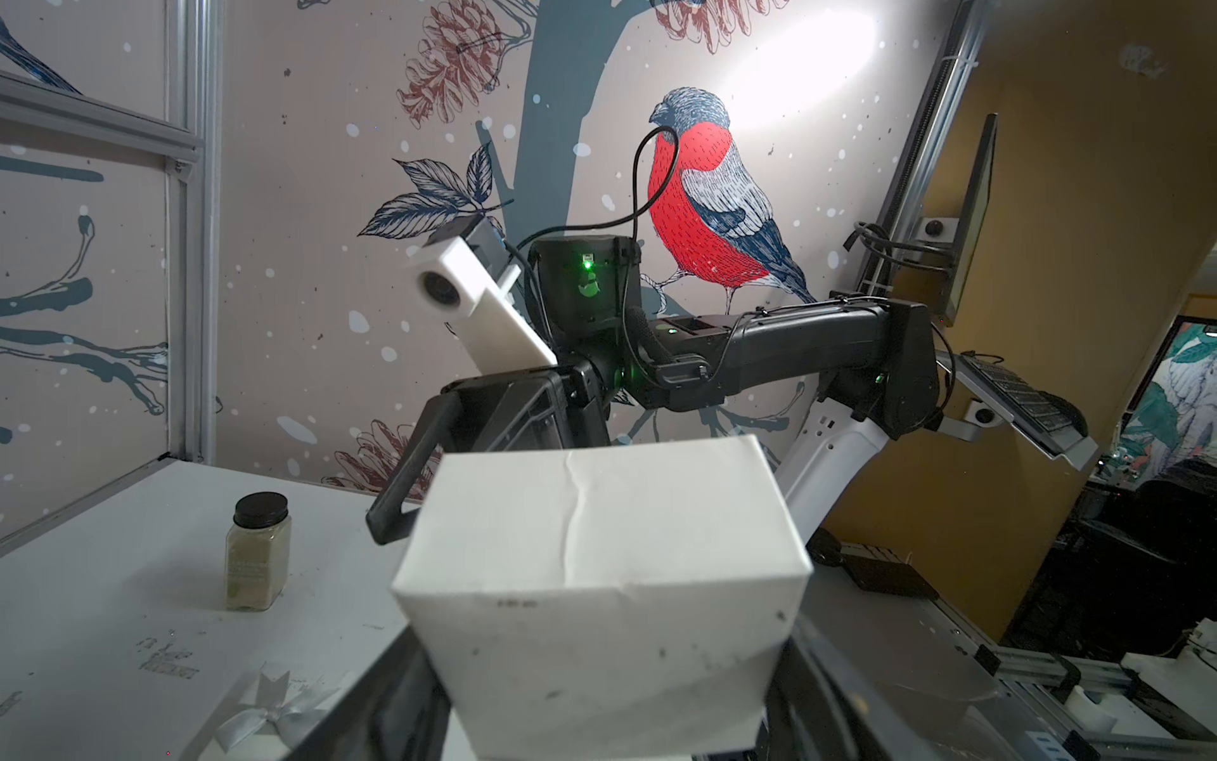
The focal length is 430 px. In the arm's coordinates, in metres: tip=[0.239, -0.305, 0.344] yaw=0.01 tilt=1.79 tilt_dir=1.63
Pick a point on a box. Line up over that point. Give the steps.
Box: at (602, 579)
Spot straight below the gripper: (606, 613)
Offset right in the picture ≈ -0.006 m
Offset up in the picture ≈ -0.021 m (measured in the arm's xy plane; from this camera angle, the point appears above the landing spot)
Picture right, in the arm's axes = (cos(yaw), sin(yaw)) = (cos(0.01), sin(0.01)) = (1.000, 0.010)
Picture up, in the arm's axes = (-sin(yaw), cos(yaw)) = (-0.010, 1.000)
Move = offset right × picture right + offset up × picture up = -0.006 × (1.000, 0.010) + (-0.021) × (-0.010, 1.000) = (-0.006, -0.021) m
New position = tip + move = (0.239, -0.305) + (-0.006, -0.021) = (0.233, -0.326) m
Distance to move = √((-0.006)² + (-0.021)²) = 0.022 m
Already lined up (within 0.02 m)? 0.022 ≥ 0.02, so no
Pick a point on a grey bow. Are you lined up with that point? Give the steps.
Grey bow: at (293, 717)
Spot straight below the gripper: (606, 613)
Offset right in the picture ≈ -0.183 m
Offset up in the picture ≈ 0.177 m (measured in the arm's xy plane; from this camera angle, the point appears below the landing spot)
Picture right, in the arm's axes = (cos(yaw), sin(yaw)) = (cos(0.01), sin(0.01)) = (1.000, 0.010)
Picture up, in the arm's axes = (-sin(yaw), cos(yaw)) = (-0.010, 1.000)
Move = offset right × picture right + offset up × picture up = -0.183 × (1.000, 0.010) + 0.177 × (-0.010, 1.000) = (-0.185, 0.175) m
New position = tip + move = (0.239, -0.305) + (-0.185, 0.175) = (0.054, -0.130) m
Distance to move = √((-0.185)² + 0.175²) = 0.255 m
Lined up (within 0.02 m)? 0.255 ≥ 0.02, so no
